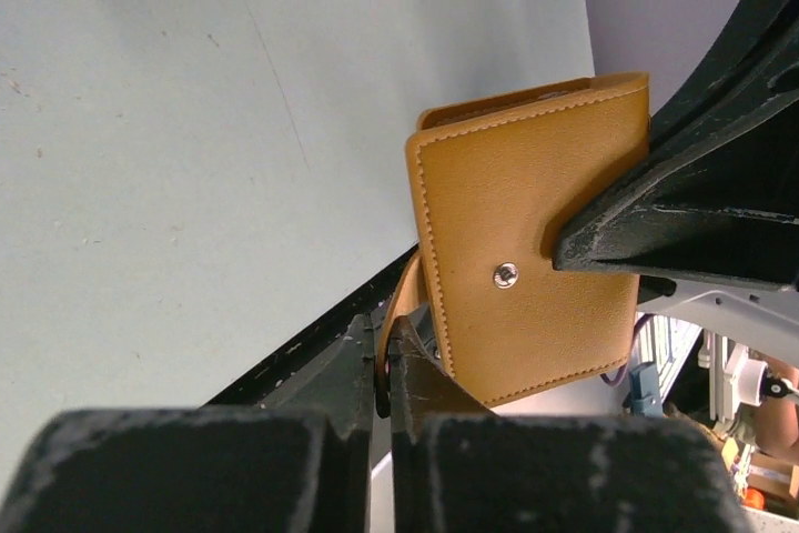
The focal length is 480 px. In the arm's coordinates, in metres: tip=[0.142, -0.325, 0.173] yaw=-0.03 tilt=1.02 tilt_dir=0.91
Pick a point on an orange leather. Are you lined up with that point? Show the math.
Orange leather: pixel (516, 154)
Spot straight below the gripper: (185, 277)
Error right in the picture ~ 0.025 m
Error up in the picture ~ 0.053 m
Picture right, in the arm's axes = (cos(yaw), sin(yaw)) = (cos(-0.03), sin(-0.03)) = (1.000, -0.030)
Picture up, in the arm's axes = (-sin(yaw), cos(yaw)) = (0.030, 1.000)
Move = error right * picture right + error up * picture up = 0.025 * (1.000, -0.030) + 0.053 * (0.030, 1.000) = (0.027, 0.052) m
Target = tip + move = (0.142, -0.325) + (0.027, 0.052) = (0.169, -0.273) m
Distance to move = sqrt(0.027**2 + 0.052**2) = 0.059 m
Lined up (within 0.02 m)? 0.059 >= 0.02, so no
